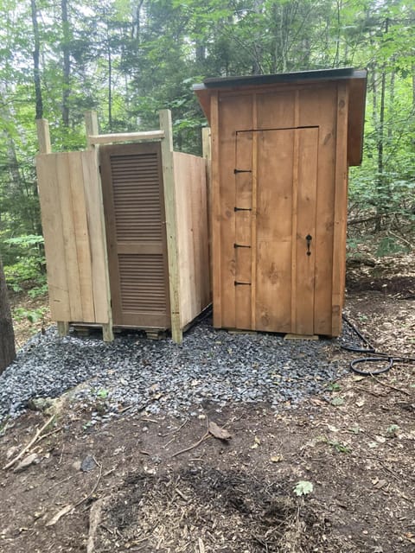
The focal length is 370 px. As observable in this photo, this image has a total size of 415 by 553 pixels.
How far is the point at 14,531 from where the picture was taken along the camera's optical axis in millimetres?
1959

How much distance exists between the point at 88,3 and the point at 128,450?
12.2 meters

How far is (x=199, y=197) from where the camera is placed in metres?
4.75

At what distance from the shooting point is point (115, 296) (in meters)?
4.27

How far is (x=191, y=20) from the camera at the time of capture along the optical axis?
7113 millimetres

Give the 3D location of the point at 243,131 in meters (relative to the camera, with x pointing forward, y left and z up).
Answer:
(4.11, -0.40, 1.61)

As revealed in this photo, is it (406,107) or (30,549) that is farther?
(406,107)

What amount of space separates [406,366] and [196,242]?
265cm

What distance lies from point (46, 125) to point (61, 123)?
16.5ft

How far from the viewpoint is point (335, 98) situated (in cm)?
379

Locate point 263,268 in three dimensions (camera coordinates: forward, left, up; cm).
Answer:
(430, -65, 10)

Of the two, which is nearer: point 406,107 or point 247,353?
point 247,353

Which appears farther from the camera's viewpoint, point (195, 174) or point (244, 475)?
point (195, 174)

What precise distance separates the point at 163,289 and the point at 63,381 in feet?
4.50

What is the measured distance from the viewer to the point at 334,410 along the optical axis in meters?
2.85

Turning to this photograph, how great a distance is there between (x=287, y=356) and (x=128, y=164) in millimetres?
2637

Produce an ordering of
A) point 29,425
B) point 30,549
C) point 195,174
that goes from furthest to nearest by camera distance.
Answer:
point 195,174, point 29,425, point 30,549

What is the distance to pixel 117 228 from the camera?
4.13 metres

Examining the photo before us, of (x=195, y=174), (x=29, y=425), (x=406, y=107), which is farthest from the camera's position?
(x=406, y=107)

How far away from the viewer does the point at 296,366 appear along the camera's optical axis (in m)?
3.61

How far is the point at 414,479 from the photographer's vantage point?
212cm

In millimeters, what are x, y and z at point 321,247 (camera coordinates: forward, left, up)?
(4070, -1249, 318)

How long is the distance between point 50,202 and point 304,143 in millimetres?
2866
